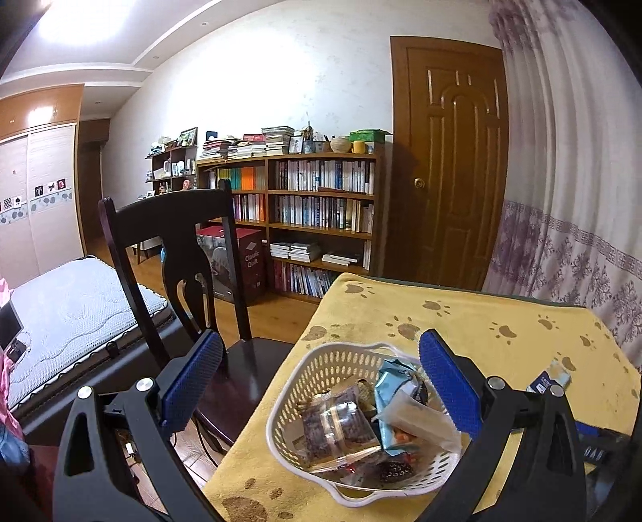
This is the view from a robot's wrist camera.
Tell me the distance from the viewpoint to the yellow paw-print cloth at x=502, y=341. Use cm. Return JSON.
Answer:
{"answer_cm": 34.9}
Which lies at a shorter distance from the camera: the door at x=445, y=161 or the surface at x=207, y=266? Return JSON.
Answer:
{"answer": "surface at x=207, y=266"}
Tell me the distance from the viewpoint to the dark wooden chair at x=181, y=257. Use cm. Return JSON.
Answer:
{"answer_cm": 57.3}
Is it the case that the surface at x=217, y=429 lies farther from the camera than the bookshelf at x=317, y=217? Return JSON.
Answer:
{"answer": false}
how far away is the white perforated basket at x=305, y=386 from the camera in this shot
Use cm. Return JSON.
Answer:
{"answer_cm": 23.6}
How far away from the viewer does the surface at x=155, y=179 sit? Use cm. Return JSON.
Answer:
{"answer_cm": 239.8}
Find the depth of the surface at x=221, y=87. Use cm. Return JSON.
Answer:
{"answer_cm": 187.1}
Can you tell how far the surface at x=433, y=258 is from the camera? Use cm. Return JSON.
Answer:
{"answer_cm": 166.5}
